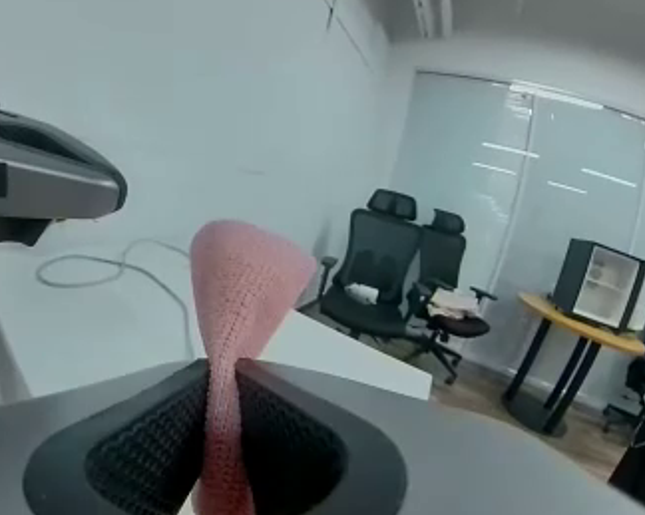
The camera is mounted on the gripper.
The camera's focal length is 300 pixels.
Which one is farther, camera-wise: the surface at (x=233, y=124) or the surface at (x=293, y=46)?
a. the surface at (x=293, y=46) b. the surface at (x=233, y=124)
a. the surface at (x=293, y=46)
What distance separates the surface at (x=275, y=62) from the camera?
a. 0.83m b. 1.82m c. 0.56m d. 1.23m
d. 1.23m
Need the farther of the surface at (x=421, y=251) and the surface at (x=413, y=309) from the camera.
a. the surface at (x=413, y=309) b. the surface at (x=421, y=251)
b. the surface at (x=421, y=251)
